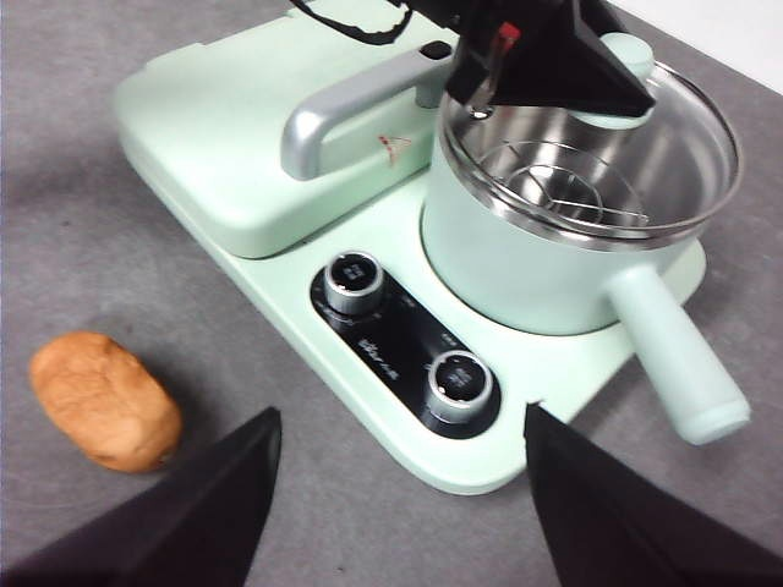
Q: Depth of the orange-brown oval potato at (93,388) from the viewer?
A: around 29.4 centimeters
